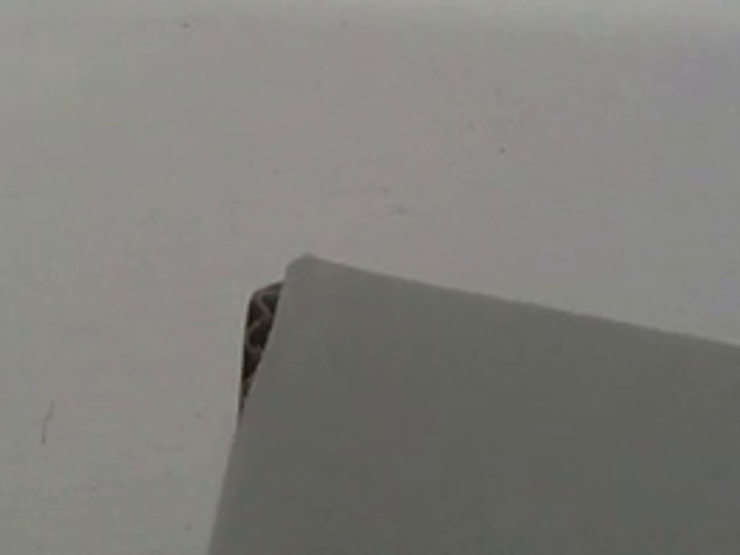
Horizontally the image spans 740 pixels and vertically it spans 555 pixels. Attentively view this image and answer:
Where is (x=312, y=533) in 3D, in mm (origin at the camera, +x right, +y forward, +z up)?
(-3, 62, -14)

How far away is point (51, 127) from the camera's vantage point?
0.16 m

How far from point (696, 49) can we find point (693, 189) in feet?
0.09

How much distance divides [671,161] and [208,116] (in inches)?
2.96

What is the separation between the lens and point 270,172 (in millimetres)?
163

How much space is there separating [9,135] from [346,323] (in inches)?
3.77

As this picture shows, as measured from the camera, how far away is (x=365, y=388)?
71mm

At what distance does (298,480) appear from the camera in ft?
0.21

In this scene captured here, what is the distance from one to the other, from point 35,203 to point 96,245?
0.01 metres

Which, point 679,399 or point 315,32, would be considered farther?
point 315,32

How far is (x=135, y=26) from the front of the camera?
165 millimetres

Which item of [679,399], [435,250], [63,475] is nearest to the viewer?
[679,399]

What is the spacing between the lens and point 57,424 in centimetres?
14.4

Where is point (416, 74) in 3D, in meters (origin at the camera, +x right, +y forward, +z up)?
(0.007, 0.175, 0.032)

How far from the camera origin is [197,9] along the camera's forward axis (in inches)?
6.64

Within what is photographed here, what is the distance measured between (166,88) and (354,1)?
35mm

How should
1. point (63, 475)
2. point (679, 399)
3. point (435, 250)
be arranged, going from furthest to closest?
point (435, 250) > point (63, 475) > point (679, 399)

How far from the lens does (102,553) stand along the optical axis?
141 millimetres

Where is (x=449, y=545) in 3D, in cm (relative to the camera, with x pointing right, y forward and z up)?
(0.4, 6.2, -1.5)

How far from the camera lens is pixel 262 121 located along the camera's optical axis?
0.543 ft

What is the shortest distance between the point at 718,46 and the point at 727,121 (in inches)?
0.57

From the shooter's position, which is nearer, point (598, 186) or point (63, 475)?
point (63, 475)
